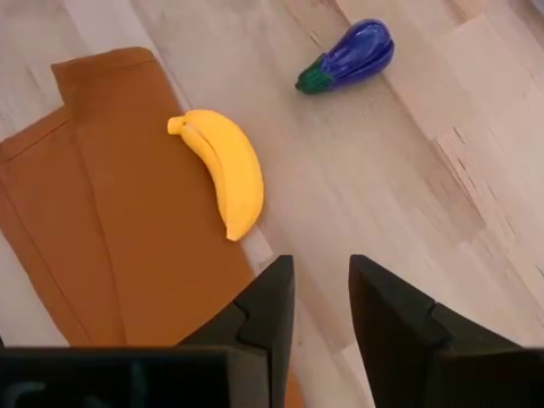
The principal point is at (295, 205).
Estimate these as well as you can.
Question: Give the vector from the gripper fingertips to the banana in centimeters, in the camera frame with x right, y down, z forward.
Answer: (-5.6, -4.2, 13.5)

Question: Where is the eggplant located with respect to the camera? Answer as x, y, z in centimeters, with axes x right, y down, z forward.
Answer: (3.9, -10.4, 25.3)

